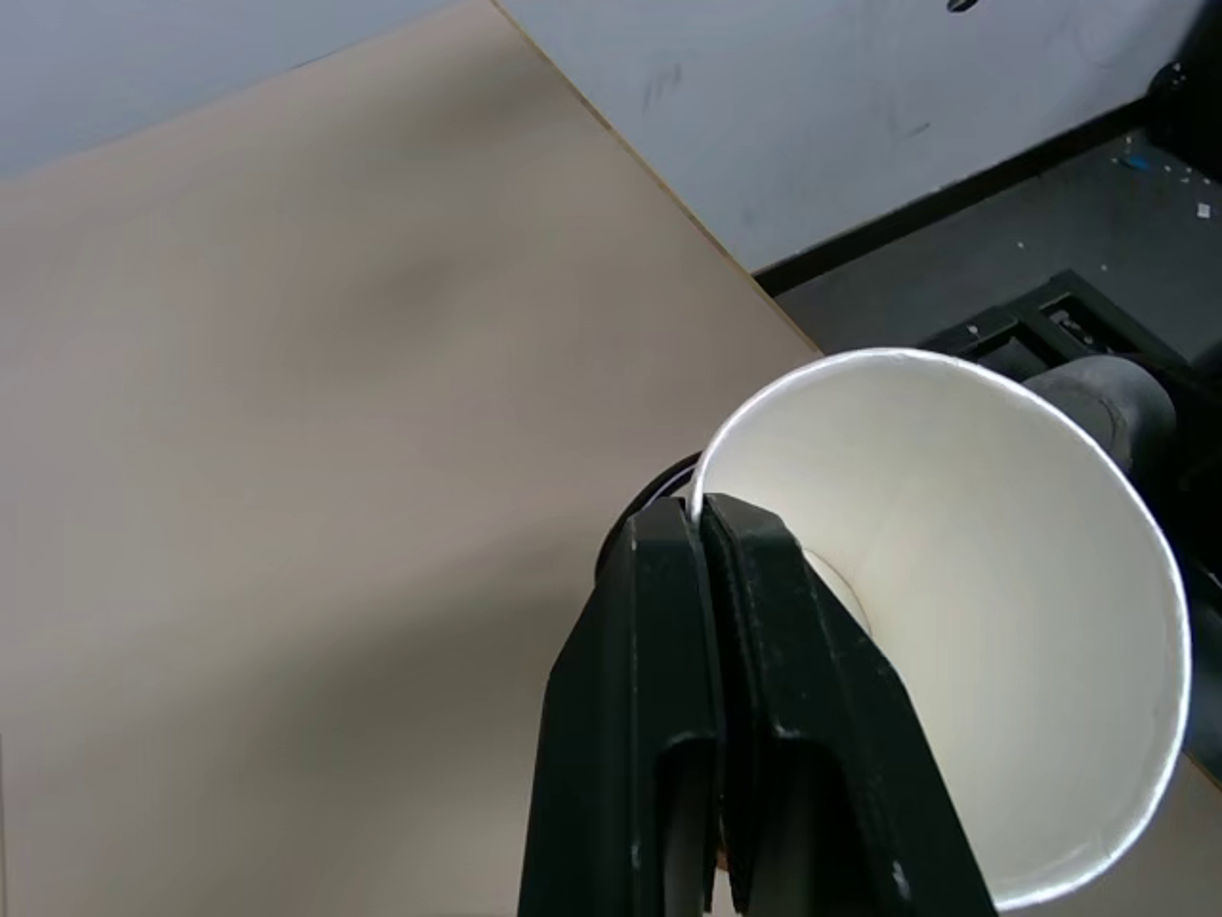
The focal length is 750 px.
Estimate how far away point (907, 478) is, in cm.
13.1
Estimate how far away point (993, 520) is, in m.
0.121
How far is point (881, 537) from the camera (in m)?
0.146
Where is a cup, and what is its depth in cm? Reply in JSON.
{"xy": [948, 539], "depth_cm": 13.3}
